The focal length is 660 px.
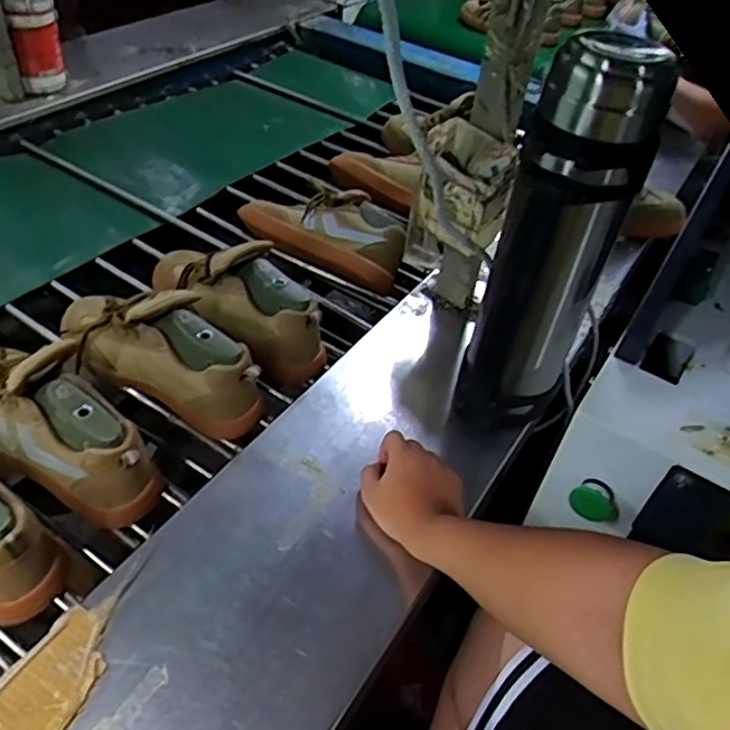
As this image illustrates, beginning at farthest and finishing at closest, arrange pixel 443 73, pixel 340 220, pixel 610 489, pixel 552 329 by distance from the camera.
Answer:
pixel 443 73 > pixel 340 220 > pixel 552 329 > pixel 610 489

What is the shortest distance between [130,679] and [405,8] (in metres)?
2.311

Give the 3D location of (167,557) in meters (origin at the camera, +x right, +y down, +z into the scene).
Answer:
(-0.183, 0.177, 0.607)

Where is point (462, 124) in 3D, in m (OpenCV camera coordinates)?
(0.112, -0.276, 0.754)

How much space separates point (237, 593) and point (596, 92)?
1.737ft

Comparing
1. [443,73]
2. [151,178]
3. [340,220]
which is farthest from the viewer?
[443,73]

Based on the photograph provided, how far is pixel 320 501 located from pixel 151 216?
0.625 m

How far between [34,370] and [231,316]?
25.5 cm

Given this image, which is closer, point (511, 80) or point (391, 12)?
point (391, 12)

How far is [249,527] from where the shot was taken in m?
0.640

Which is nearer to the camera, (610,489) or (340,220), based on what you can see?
(610,489)

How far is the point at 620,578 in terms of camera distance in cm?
40.4

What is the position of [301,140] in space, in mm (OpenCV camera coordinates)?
(-130, -460, 1346)

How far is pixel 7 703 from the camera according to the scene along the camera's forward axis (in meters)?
0.504

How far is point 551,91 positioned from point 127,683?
602 millimetres

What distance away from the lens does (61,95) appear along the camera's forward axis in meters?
1.283

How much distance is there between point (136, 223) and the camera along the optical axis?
41.54 inches

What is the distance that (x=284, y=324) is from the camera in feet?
2.544

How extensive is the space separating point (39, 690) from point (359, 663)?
0.254 metres

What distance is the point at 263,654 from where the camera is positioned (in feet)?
1.824

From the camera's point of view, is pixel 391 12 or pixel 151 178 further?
pixel 151 178

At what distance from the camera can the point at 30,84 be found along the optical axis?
4.018 ft

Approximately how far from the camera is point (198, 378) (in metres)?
0.716
